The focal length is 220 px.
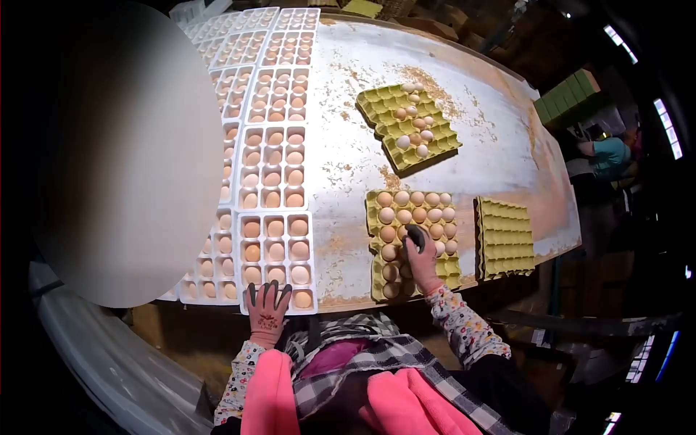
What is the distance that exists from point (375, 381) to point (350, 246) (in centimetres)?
43.4

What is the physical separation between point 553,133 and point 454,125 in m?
1.204

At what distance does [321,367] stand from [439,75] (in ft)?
3.615

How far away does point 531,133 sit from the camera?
95.5 cm

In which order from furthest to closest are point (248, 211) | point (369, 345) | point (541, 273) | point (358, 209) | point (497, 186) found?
point (541, 273)
point (497, 186)
point (358, 209)
point (248, 211)
point (369, 345)

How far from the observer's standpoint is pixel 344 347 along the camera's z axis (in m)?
0.257

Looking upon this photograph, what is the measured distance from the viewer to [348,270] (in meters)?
0.582

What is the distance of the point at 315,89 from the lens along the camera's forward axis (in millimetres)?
662

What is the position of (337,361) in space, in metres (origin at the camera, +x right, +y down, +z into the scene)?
(-0.026, 0.194, 0.249)

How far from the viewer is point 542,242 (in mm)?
835

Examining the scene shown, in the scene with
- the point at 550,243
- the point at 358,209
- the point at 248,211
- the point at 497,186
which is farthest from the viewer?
the point at 550,243

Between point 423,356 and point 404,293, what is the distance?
1.219ft

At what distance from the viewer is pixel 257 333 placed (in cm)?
39.8

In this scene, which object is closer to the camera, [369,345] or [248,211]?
[369,345]

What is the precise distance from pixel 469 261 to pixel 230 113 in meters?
0.912

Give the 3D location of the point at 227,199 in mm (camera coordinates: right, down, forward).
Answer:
(-315, -37, 475)

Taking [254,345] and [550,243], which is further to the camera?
[550,243]

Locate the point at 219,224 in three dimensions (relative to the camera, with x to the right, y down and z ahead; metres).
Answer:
(-0.353, 0.025, 0.489)

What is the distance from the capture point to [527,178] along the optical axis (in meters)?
0.832

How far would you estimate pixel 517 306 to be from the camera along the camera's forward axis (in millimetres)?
1518

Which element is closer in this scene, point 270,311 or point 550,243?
point 270,311

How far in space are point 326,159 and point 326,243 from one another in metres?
0.239

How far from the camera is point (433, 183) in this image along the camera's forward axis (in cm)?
68.9
